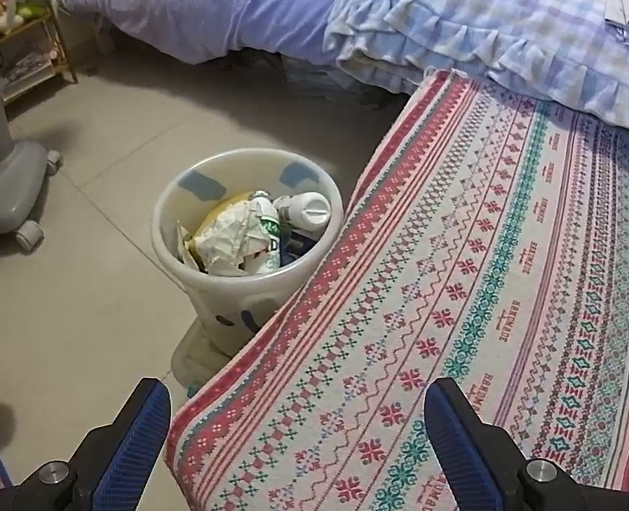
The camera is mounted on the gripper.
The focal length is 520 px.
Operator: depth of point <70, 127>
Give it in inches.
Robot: ~46.9 inches.
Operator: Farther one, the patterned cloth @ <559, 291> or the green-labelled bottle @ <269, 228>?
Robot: The green-labelled bottle.
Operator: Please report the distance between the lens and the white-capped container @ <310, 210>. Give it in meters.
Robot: ~0.415 meters.
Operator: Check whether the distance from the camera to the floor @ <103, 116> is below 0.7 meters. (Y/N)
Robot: N.
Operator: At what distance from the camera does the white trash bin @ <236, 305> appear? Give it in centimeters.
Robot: ~39.6 centimeters.
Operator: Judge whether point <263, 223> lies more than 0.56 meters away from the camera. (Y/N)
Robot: N.
